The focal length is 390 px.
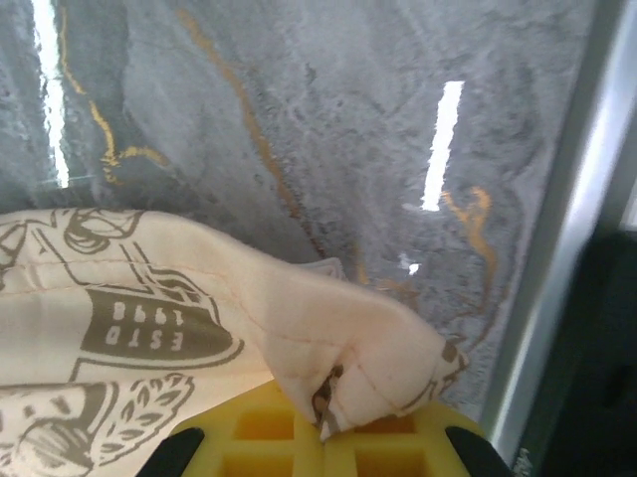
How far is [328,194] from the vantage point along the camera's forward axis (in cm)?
10.1

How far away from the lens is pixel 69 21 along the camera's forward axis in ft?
0.284

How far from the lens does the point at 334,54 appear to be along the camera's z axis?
9.0 centimetres

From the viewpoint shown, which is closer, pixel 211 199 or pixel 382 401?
pixel 382 401

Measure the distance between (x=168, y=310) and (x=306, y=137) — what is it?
5.6 centimetres

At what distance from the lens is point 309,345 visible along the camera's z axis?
0.247 feet

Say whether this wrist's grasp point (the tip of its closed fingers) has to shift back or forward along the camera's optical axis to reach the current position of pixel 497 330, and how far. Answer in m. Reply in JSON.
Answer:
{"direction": "forward", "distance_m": 0.022}

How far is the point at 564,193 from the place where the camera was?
0.334 feet

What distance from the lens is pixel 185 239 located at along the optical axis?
0.089m

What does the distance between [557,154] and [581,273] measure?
38 mm

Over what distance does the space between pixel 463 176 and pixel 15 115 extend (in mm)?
112

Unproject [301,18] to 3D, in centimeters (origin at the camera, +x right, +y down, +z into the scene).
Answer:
(-0.4, -5.0, 8.7)

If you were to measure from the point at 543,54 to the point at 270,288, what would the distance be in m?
0.084

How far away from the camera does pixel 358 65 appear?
91 mm

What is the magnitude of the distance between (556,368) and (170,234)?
0.395ft

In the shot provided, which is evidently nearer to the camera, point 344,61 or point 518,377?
point 344,61

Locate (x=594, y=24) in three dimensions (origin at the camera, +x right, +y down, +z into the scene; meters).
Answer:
(0.063, -0.050, 0.089)

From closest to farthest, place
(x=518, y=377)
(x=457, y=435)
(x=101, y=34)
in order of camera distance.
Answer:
(x=457, y=435) → (x=101, y=34) → (x=518, y=377)

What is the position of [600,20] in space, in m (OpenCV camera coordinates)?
(0.065, -0.050, 0.089)

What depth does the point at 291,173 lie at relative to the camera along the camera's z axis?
9.9 cm

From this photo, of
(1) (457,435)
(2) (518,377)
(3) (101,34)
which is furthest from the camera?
(2) (518,377)

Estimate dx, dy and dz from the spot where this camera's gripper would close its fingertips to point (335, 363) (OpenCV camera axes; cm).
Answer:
(0.2, -1.1, -1.9)

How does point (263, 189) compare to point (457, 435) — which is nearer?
point (457, 435)

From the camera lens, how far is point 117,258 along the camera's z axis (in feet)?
0.310

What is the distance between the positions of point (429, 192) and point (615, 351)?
0.250 ft

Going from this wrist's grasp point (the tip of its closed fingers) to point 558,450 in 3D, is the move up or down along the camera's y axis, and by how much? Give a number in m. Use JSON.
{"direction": "down", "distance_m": 0.034}

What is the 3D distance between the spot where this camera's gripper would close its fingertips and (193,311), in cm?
3.8
